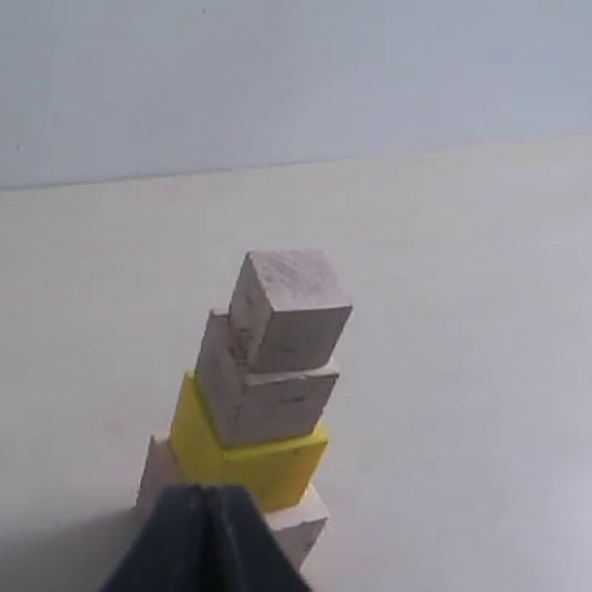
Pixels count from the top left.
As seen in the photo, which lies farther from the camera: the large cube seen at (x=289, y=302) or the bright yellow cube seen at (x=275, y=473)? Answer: The bright yellow cube is more distant.
